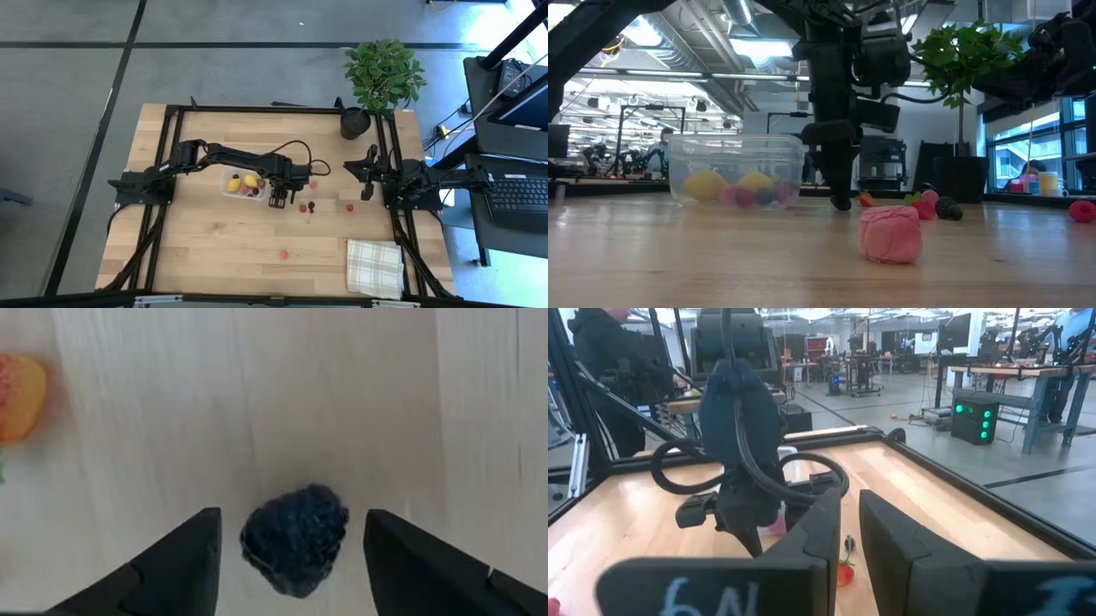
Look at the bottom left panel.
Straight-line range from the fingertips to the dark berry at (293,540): 0.4 cm.
